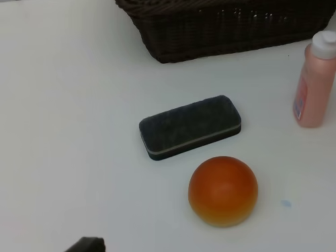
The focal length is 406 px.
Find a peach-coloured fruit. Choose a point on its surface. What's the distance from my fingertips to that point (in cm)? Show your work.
Where the fingertips would meet: at (229, 248), depth: about 12.4 cm
Peach-coloured fruit: at (223, 190), depth: about 37.7 cm
Forward = object depth - fingertip depth = 37.7 - 12.4 = 25.3 cm
Right of the fingertips: about 0.1 cm
Down from the fingertips: about 0.9 cm
Total distance = sqrt(forward^2 + right^2 + down^2) = sqrt(25.3^2 + 0.1^2 + 0.9^2) = 25.3 cm
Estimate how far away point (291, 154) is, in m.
0.459
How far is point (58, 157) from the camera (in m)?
0.447
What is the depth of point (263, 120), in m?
0.489
